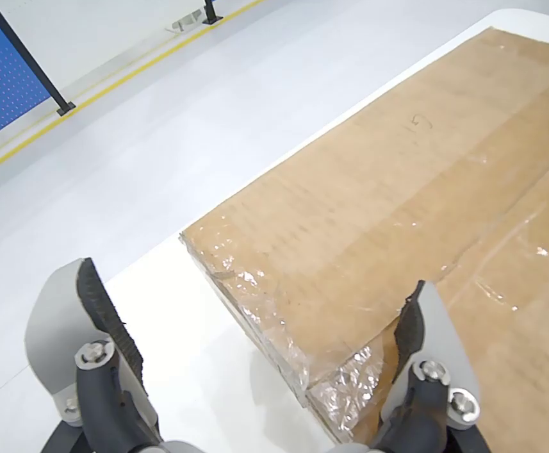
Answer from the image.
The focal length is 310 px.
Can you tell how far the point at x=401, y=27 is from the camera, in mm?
2112
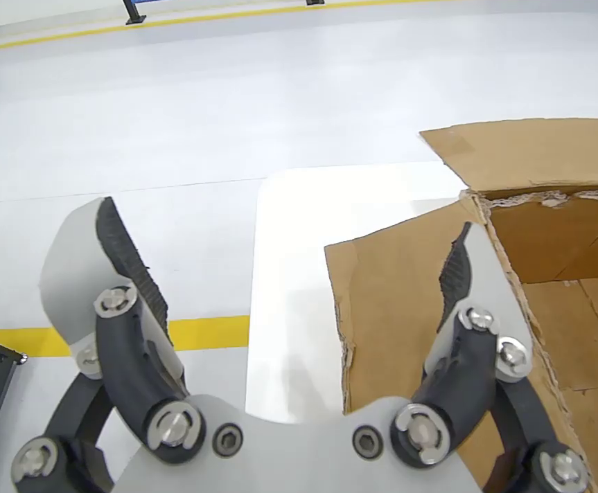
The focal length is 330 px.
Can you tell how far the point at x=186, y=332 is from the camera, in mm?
1049
